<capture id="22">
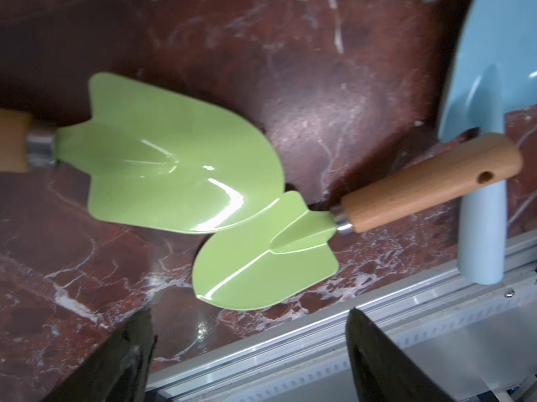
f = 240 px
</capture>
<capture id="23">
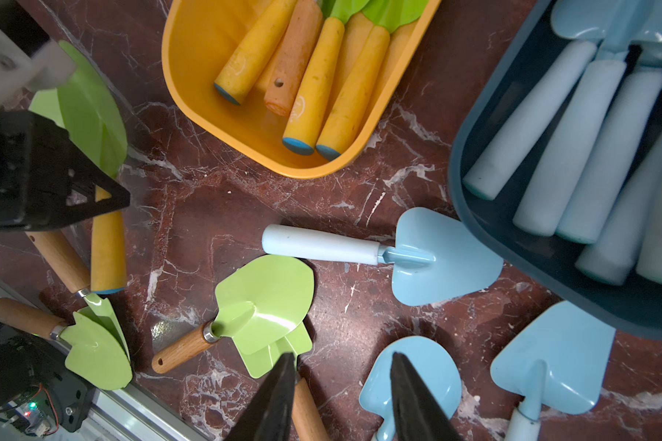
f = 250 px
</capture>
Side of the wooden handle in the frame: left.
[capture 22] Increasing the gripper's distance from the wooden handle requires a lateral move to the left.
